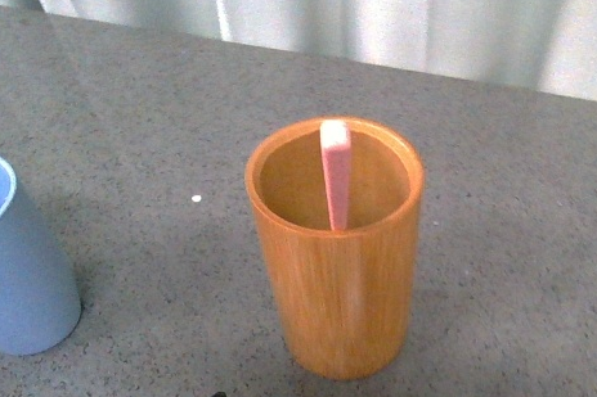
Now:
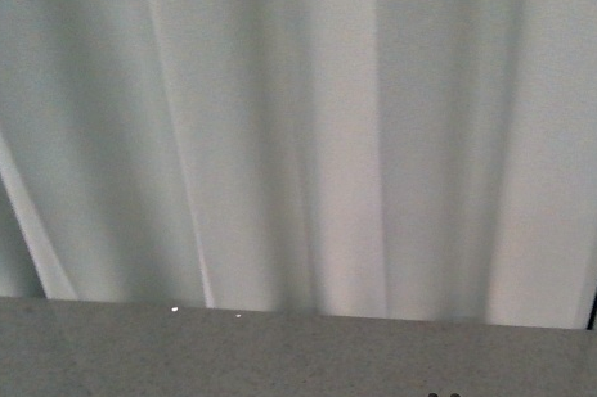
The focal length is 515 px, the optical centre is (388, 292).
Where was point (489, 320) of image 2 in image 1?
[542, 88]
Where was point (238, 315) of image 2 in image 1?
[257, 51]
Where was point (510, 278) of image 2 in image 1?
[578, 31]
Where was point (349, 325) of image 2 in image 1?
[381, 75]
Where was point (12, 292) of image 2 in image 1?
[6, 2]
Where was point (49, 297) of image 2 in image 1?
[47, 11]
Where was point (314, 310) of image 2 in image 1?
[343, 55]
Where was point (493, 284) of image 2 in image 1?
[556, 39]
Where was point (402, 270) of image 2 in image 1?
[450, 8]
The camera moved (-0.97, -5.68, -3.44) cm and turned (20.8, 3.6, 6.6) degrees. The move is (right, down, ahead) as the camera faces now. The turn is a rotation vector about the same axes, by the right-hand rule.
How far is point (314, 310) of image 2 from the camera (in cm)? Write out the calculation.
Match in image 1: (343, 55)
Lens distortion: small
Without the rotation = (343, 55) rotated by (-20.8, -3.6, -6.6) degrees = (301, 263)
Shift in y = 263 - 310 = -47 px
Pixels from centre = 263 - 292 = -29 px
Depth = (focal length * move down - pixels from centre * move ahead) / shift = (515 * (-5.68) - (-29) * (-3.44)) / (-47) = (-2925.2 - 99.76) / (-47) = -3024.96 / (-47) = 64.4 cm
